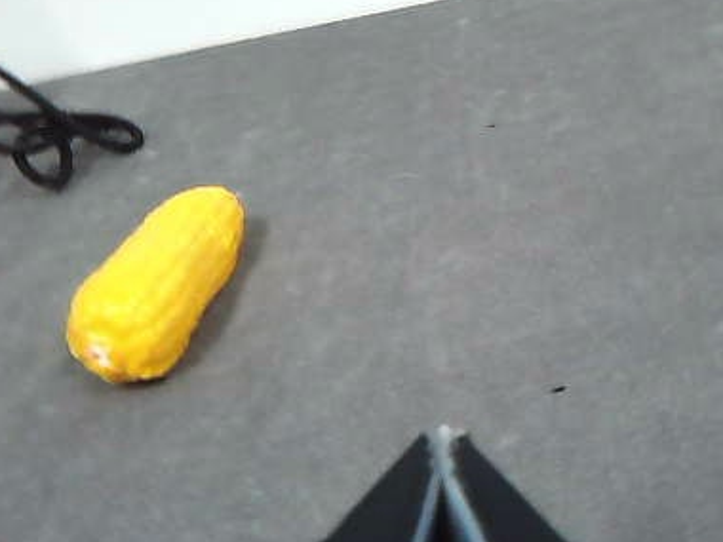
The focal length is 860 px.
**Which is the closer of the two, the spot at pixel [8, 362] or the spot at pixel [261, 196]?
Options: the spot at pixel [8, 362] | the spot at pixel [261, 196]**
the spot at pixel [8, 362]

**What distance separates the yellow fruit located at [156, 284] from the camera?
Options: 367 mm | 228 mm**
367 mm

**Of the spot at pixel [141, 409] and the spot at pixel [495, 206], which lies nearer to the camera?
Options: the spot at pixel [495, 206] | the spot at pixel [141, 409]**
the spot at pixel [141, 409]

**Compare the spot at pixel [484, 426] with the spot at pixel [295, 2]: which one is closer to the camera?
Options: the spot at pixel [295, 2] | the spot at pixel [484, 426]**
the spot at pixel [484, 426]

